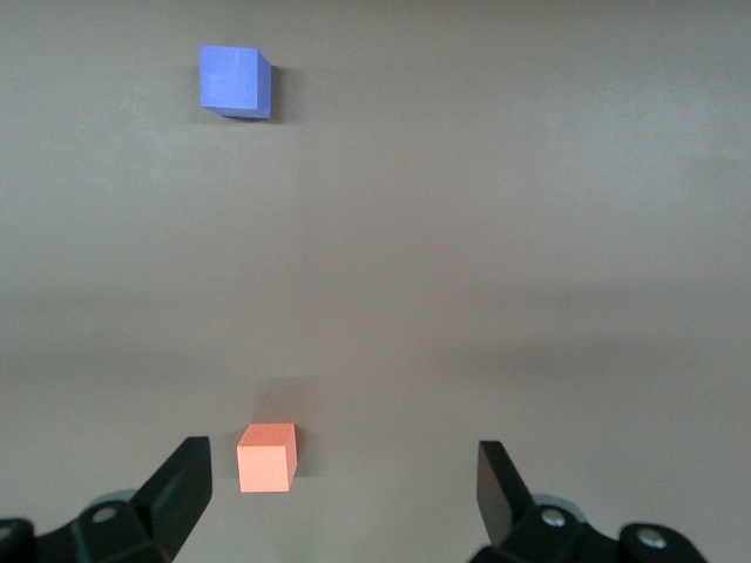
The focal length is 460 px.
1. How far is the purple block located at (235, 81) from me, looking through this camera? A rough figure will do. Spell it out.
Forty-seven centimetres
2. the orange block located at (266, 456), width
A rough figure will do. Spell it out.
Eight centimetres
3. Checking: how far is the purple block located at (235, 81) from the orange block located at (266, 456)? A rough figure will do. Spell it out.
Forty-three centimetres
